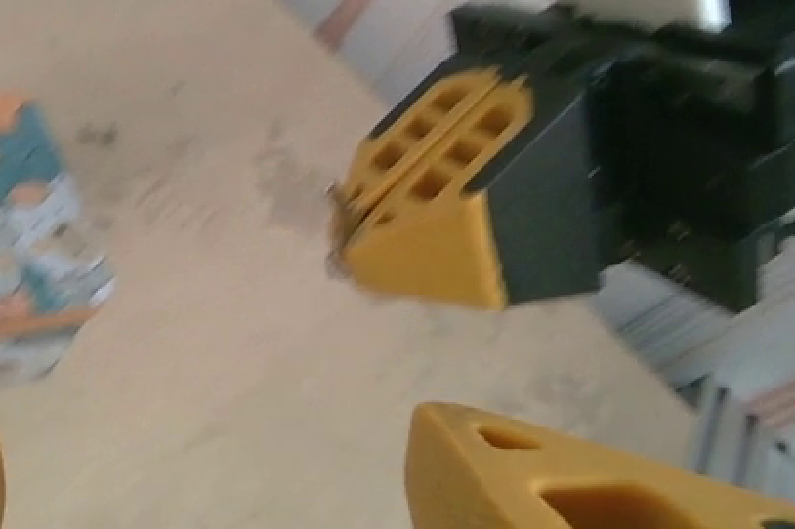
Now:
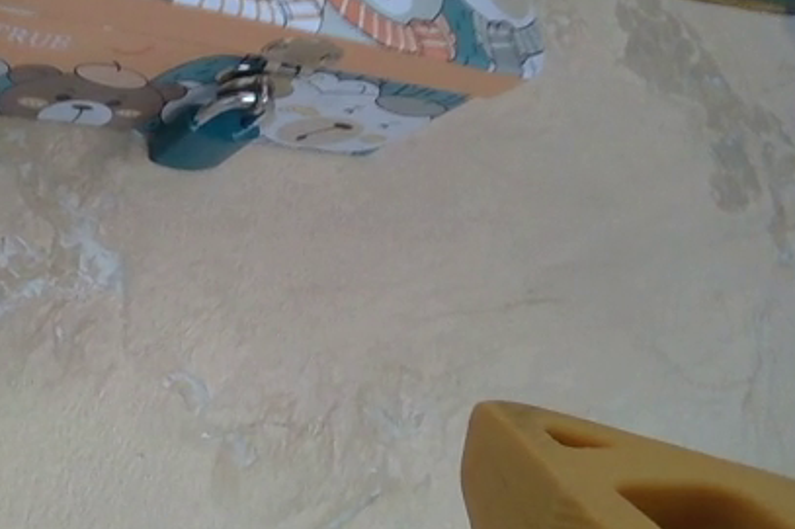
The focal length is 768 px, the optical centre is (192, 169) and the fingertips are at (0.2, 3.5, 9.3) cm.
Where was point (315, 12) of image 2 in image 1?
out of view
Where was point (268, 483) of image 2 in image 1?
out of view
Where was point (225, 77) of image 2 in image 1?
out of view
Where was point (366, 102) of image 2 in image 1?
[3, 350]
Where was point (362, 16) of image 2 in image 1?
out of view
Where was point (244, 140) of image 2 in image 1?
out of view
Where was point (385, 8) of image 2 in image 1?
out of view
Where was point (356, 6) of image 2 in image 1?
out of view
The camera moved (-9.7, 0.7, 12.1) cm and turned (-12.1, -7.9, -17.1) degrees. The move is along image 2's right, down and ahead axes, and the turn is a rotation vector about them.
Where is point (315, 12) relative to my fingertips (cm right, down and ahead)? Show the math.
Same point in image 1: out of view, so can't triangulate
Depth ≈ 18.4 cm
Right of the camera = (x − centre x) × depth ÷ focal length = (315 − 192) × 18.4 ÷ 768 = 2.9 cm
Down from the camera = (y − centre y) × depth ÷ focal length = (12 − 169) × 18.4 ÷ 768 = -3.8 cm
From the fingertips = (right, down, depth) − fingertips = (2.9, -3.8, 18.4) − (0.2, 3.5, 9.3) = (2.7, -7.3, 9.1) cm
Between the fingers? no
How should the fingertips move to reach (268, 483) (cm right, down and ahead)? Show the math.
Same point in image 1: out of view, so can't triangulate
Depth ≈ 21.7 cm
Right of the camera = (x − centre x) × depth ÷ focal length = (268 − 192) × 21.7 ÷ 768 = 2.1 cm
Down from the camera = (y − centre y) × depth ÷ focal length = (483 − 169) × 21.7 ÷ 768 = 8.9 cm
From the fingertips = (right, down, depth) − fingertips = (2.1, 8.9, 21.7) − (0.2, 3.5, 9.3) = (1.9, 5.4, 12.4) cm
Between the fingers? no
